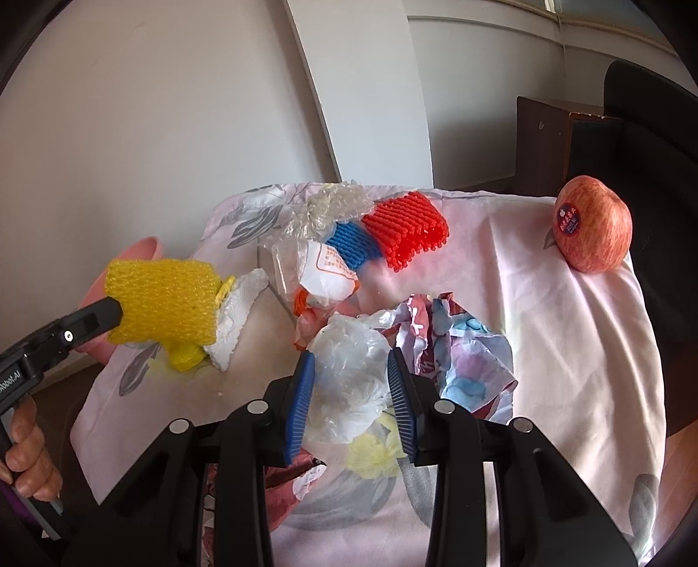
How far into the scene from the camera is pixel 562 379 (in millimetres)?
124

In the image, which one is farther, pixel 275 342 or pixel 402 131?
pixel 402 131

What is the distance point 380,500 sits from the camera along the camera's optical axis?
0.110 m

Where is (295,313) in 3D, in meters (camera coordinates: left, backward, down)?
(0.038, -0.186, 0.018)

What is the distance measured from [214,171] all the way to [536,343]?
81.4 cm

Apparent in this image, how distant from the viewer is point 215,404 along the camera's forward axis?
0.551 feet

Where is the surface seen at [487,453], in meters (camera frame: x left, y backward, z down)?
(-0.041, -0.062, 0.050)

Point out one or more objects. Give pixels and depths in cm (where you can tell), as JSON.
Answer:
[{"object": "yellow foam net", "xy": [163, 301]}, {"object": "counter", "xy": [580, 322], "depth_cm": 14.2}, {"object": "white plastic bag", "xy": [349, 370], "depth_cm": 11.7}]

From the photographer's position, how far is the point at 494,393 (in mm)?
118

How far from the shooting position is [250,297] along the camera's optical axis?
22.6 cm

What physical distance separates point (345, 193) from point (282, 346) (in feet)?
0.450

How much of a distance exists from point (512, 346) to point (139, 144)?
0.911 meters

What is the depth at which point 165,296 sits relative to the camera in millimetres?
135

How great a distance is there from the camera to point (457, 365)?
0.134 m

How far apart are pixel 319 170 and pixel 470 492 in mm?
819

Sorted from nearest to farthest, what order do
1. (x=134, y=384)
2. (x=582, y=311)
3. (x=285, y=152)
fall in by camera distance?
(x=582, y=311)
(x=134, y=384)
(x=285, y=152)

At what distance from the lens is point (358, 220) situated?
0.834 feet

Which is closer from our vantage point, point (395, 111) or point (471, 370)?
point (471, 370)
